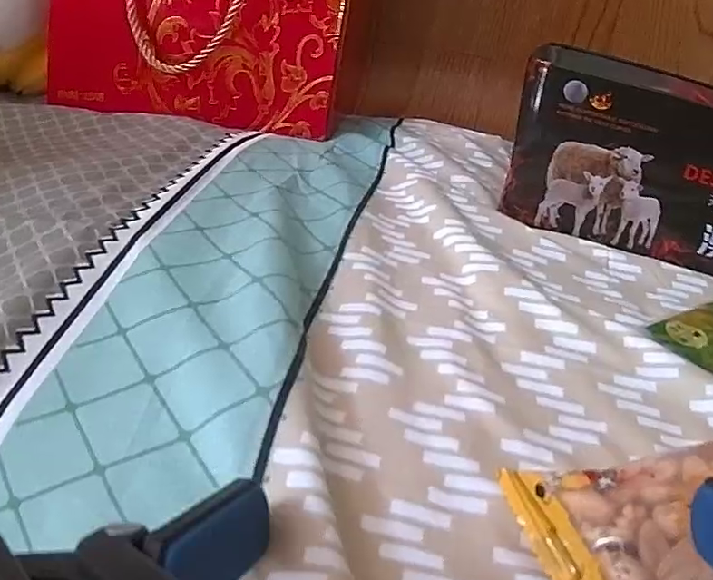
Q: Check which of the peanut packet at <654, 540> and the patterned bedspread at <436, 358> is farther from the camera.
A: I think the patterned bedspread.
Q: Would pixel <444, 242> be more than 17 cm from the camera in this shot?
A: yes
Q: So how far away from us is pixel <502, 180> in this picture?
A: Estimated at 38.2 cm.
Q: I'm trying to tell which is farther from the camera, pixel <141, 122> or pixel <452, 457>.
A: Pixel <141, 122> is deeper.
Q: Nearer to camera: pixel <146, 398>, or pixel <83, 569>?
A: Pixel <83, 569> is closer to the camera.
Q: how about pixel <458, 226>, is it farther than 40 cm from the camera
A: no
